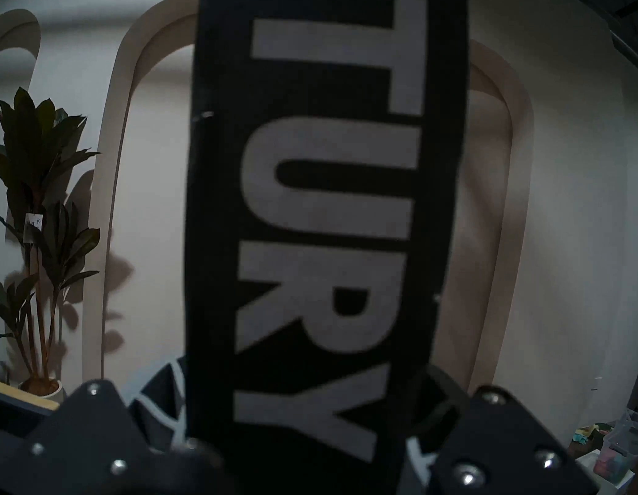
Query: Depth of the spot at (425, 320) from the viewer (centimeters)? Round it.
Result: 6 cm
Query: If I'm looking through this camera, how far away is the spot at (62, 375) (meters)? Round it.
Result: 1.22 m
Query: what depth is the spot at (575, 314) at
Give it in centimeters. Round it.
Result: 152 cm
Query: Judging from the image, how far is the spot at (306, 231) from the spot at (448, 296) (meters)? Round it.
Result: 1.74 m
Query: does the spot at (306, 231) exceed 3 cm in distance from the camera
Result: yes
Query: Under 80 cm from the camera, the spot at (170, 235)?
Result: no
